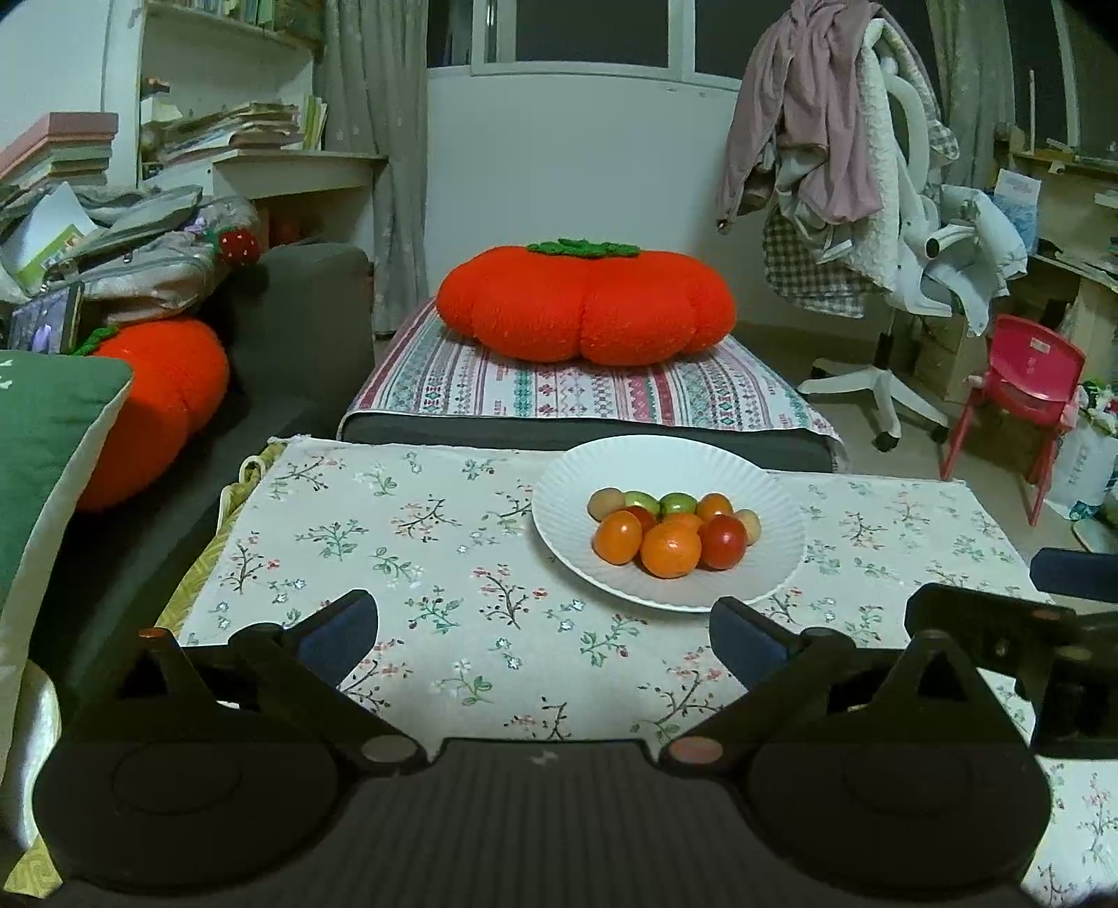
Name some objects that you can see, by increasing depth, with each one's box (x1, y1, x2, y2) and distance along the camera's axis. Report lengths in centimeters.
- orange fruit: [640, 520, 702, 579]; 34.7 cm
- red tomato: [699, 514, 747, 571]; 35.1 cm
- orange fruit: [592, 510, 643, 565]; 35.4 cm
- orange pumpkin cushion: [78, 318, 229, 511]; 39.2 cm
- green fruit: [587, 488, 626, 522]; 40.1 cm
- orange fruit: [695, 493, 734, 523]; 40.1 cm
- green fruit: [660, 492, 697, 516]; 41.5 cm
- white plate: [532, 434, 805, 612]; 46.5 cm
- orange pumpkin cushion: [436, 247, 736, 366]; 51.2 cm
- pink jacket: [717, 0, 903, 224]; 84.5 cm
- white office chair: [799, 53, 976, 451]; 92.9 cm

